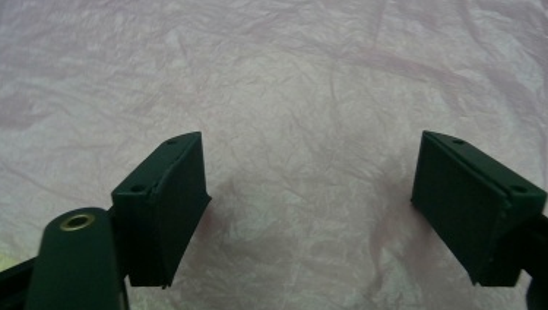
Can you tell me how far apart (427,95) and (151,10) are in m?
0.130

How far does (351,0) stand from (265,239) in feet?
0.378

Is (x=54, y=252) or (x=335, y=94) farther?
(x=335, y=94)

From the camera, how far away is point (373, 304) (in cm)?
8.7

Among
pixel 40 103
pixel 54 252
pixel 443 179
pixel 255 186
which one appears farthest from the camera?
pixel 40 103

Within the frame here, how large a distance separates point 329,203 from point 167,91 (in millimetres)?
78

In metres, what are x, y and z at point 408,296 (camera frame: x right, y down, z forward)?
(0.038, 0.039, 0.088)

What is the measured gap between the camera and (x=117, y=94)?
5.07 inches

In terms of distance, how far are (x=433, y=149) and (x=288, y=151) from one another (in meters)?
0.048

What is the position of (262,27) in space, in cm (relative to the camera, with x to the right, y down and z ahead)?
(-0.5, -5.7, 14.1)

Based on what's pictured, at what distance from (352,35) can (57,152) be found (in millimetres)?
126

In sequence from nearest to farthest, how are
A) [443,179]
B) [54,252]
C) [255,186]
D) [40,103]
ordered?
[54,252] → [443,179] → [255,186] → [40,103]

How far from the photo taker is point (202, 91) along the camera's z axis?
0.415 ft

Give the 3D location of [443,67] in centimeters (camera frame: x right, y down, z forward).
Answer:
(6.8, -3.5, 12.3)

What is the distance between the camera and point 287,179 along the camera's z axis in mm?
106

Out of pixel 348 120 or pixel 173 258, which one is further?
pixel 348 120

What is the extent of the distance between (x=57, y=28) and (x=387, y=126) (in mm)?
156

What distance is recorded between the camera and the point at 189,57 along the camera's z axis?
13.5cm

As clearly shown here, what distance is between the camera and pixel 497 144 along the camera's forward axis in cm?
10.6

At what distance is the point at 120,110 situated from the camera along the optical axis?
12.5 centimetres

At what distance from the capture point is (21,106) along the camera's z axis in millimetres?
130

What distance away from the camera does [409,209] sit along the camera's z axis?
0.098 meters

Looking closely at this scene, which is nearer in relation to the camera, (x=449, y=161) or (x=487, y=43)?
(x=449, y=161)
